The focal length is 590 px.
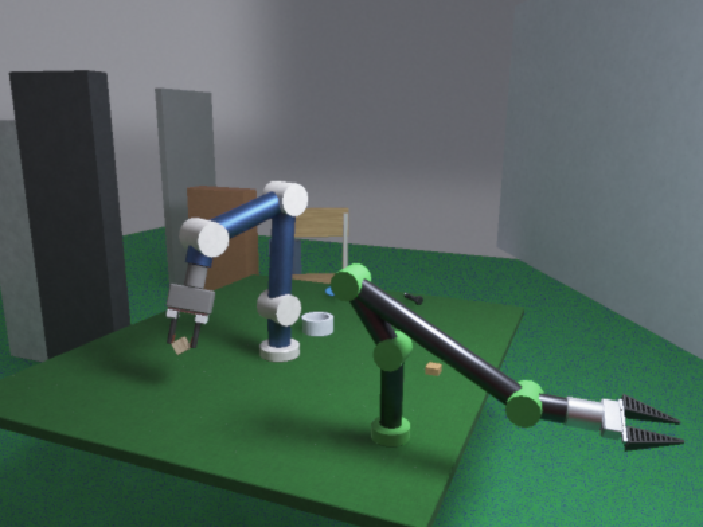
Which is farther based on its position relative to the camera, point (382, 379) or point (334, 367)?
point (334, 367)

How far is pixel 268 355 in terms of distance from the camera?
1.64 m

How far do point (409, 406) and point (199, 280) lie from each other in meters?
0.60

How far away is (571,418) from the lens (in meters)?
1.03

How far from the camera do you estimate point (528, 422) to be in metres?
1.04

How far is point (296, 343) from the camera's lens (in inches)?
66.46

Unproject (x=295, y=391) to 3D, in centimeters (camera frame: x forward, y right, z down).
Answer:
(145.9, -14.1, 32.0)

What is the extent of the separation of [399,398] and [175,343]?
59.0 centimetres

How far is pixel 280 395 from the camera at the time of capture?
1437 millimetres

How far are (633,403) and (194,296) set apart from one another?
3.281 ft

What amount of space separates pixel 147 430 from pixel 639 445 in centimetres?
97.7

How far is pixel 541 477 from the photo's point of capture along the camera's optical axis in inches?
88.91

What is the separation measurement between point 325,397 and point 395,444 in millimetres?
279

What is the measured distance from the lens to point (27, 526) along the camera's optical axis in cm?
197.5

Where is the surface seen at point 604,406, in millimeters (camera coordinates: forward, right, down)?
(1047, 456, 259)

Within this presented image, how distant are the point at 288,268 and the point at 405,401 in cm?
48.6

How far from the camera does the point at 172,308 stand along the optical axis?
1460 millimetres

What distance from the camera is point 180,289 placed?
4.767 ft

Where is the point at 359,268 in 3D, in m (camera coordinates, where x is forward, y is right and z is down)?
(1.204, 0.016, 0.011)
